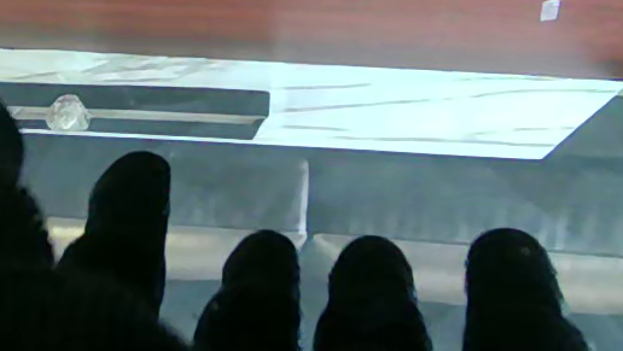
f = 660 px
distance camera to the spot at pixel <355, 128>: 63 centimetres
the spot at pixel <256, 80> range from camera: 64 centimetres
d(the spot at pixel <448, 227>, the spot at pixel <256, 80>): 22 centimetres
